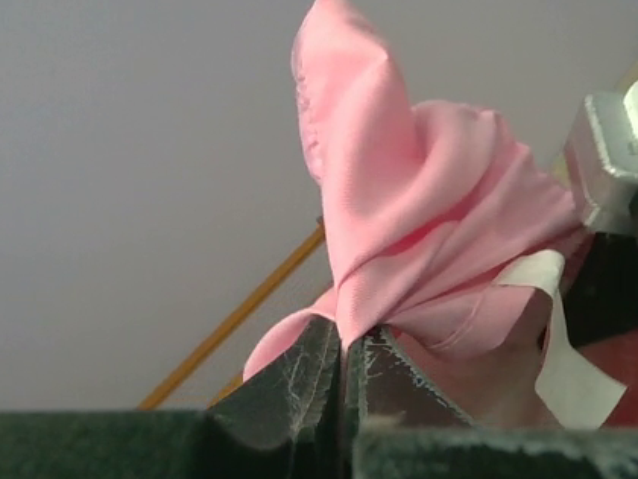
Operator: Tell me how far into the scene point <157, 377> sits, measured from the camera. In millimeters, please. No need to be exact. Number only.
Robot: 712
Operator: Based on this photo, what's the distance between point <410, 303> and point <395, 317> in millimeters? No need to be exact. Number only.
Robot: 7
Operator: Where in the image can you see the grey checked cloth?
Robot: Can't see any grey checked cloth
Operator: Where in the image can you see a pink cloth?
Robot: <392, 187>
